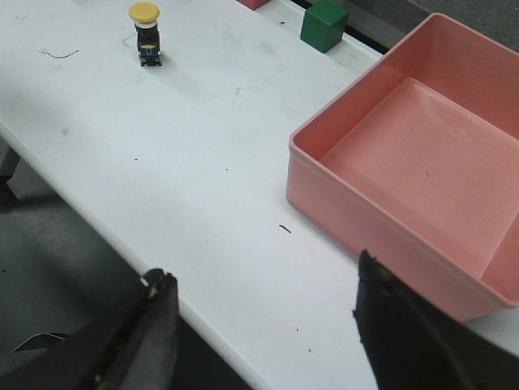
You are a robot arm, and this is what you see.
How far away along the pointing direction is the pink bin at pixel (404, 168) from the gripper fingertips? 37.8 centimeters.
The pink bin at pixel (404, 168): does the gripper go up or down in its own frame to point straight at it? Down.
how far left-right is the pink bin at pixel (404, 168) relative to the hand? Right 17.7 centimeters.
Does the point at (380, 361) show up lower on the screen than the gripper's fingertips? Yes.
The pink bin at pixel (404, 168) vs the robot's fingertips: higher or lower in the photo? Higher.
